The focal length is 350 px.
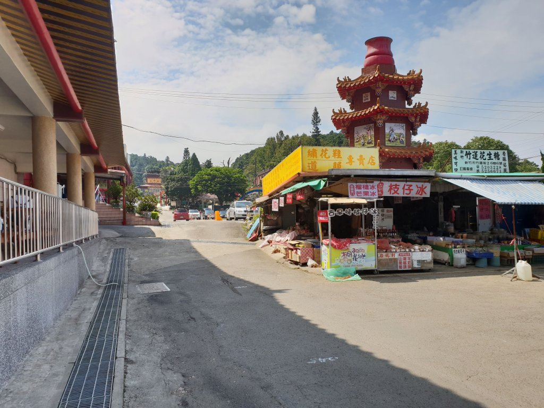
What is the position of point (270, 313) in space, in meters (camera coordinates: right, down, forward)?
(-0.03, 2.13, 6.74)

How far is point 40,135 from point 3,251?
5606 millimetres

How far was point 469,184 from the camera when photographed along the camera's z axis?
39.7 ft

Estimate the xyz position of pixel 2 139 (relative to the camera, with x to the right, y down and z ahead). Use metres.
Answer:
(-9.05, -2.15, 11.66)

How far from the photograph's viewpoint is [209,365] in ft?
14.6

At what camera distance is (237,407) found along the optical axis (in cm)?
345

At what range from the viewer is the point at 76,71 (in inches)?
285

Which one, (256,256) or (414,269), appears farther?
(256,256)

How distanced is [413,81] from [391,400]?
1689 centimetres

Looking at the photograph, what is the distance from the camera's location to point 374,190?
1155cm

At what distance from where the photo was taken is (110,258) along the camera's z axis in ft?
43.4

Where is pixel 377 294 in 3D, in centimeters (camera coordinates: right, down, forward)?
(253, 217, 831)

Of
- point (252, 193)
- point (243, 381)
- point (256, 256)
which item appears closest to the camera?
point (243, 381)

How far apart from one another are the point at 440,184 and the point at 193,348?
11792 mm

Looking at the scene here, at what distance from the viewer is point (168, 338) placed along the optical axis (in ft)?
17.9

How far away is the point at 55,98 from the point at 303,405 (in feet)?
29.5

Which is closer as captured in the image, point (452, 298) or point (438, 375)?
point (438, 375)

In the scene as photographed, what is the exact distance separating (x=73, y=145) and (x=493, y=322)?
44.7ft

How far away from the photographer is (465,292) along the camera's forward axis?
8320mm

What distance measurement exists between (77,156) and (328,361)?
43.2ft

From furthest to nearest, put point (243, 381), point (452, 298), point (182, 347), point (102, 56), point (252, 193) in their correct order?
point (252, 193) → point (452, 298) → point (102, 56) → point (182, 347) → point (243, 381)

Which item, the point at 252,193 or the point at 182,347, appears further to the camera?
the point at 252,193

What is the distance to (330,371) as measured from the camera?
13.9 feet
